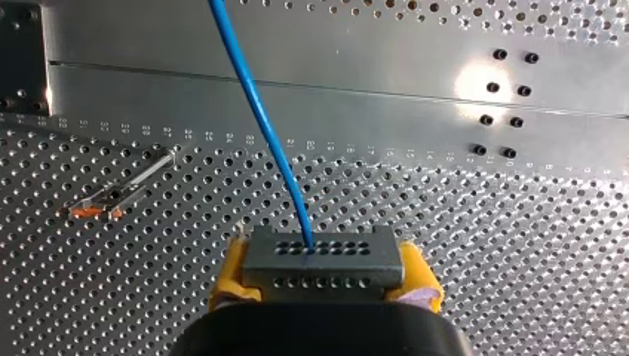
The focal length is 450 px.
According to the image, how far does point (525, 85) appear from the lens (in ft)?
1.40

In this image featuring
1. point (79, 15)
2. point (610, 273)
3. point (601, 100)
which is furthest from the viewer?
point (610, 273)

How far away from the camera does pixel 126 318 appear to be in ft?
1.63

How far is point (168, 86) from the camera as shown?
42.3 cm

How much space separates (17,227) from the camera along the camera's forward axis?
464mm

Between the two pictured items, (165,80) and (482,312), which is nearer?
(165,80)

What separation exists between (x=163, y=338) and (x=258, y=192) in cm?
20.6

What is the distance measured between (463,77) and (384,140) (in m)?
0.09

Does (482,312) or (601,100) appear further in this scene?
(482,312)

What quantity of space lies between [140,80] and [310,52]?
0.16m

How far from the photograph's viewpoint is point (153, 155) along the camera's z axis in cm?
44.3

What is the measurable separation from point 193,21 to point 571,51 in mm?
349

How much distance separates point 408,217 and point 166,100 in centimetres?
26.7

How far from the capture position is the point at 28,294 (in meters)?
0.49

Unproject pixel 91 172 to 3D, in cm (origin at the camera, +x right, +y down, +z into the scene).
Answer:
(-22.5, -1.8, 44.8)

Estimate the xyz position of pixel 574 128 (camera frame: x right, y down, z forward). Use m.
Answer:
(0.252, -0.061, 0.438)

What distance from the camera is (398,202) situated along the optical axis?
0.46m

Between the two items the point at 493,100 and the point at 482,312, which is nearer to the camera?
the point at 493,100

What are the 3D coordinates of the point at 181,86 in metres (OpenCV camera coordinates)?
(-0.127, -0.098, 0.423)

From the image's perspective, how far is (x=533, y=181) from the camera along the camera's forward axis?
1.492ft

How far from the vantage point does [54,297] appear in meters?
0.49

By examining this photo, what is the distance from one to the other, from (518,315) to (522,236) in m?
0.10

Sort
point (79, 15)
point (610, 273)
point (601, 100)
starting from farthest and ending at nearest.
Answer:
1. point (610, 273)
2. point (601, 100)
3. point (79, 15)
